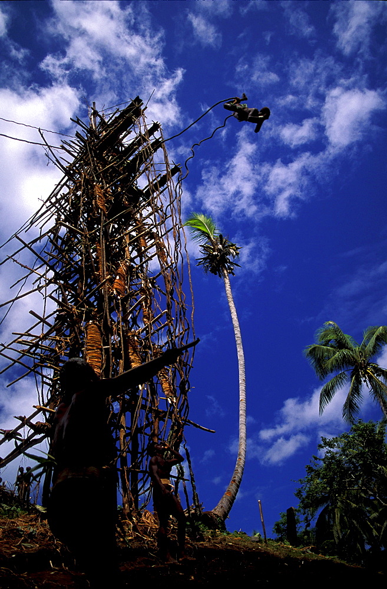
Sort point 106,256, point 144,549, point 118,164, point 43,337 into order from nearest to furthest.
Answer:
point 144,549 < point 43,337 < point 106,256 < point 118,164

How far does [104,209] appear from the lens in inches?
282

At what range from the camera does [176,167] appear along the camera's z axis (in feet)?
27.7

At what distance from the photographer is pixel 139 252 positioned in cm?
733

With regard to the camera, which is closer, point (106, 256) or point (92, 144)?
point (106, 256)

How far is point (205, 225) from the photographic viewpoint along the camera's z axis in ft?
61.7

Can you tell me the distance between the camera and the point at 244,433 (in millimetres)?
12586

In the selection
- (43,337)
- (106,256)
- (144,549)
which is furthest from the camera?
(106,256)

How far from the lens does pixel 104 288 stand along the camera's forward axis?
18.9ft

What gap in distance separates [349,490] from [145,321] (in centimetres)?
1403

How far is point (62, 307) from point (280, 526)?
19.1 m

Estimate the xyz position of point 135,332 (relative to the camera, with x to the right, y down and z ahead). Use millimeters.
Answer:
(-920, 606, 6250)

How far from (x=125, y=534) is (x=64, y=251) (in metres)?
4.69

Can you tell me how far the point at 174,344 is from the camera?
527cm

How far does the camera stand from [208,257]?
1906 cm

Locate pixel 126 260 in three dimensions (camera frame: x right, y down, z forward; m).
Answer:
(-1.16, -0.59, 6.75)

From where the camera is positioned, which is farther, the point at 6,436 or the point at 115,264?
the point at 115,264

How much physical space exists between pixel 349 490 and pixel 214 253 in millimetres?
11701

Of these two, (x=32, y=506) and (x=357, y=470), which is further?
(x=357, y=470)

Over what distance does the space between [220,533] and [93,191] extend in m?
6.90

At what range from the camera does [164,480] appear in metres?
4.79

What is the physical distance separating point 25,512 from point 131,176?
264 inches

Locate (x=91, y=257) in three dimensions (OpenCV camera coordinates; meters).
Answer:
(-1.73, -0.63, 6.62)
